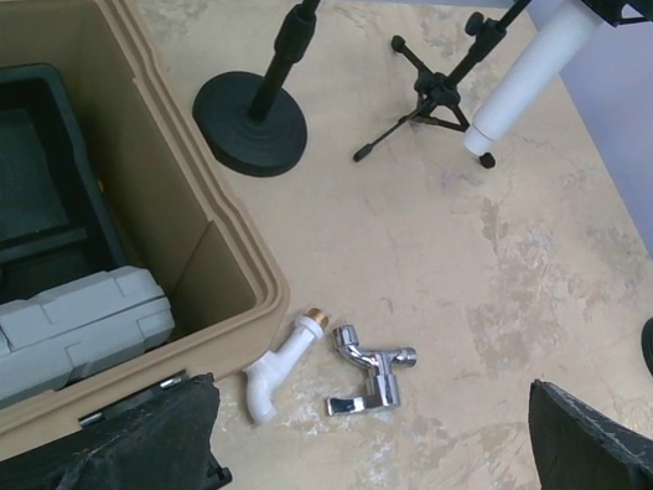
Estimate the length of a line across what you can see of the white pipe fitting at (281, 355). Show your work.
Actual size ≈ 9.7 cm
Opposite edges: (249, 409), (308, 311)
Size in pixels = √((308 - 249)² + (409 - 311)²) = 114 px
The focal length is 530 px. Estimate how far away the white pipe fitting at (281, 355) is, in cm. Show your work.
Distance from the camera = focal length × actual size / size in pixels = 530 × 9.7 / 114 = 45.1 cm
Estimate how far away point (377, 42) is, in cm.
64.9
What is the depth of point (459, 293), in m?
0.593
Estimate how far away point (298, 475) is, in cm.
44.3
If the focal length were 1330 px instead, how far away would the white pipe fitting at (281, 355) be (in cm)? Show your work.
Distance from the camera = focal length × actual size / size in pixels = 1330 × 9.7 / 114 = 113.2 cm
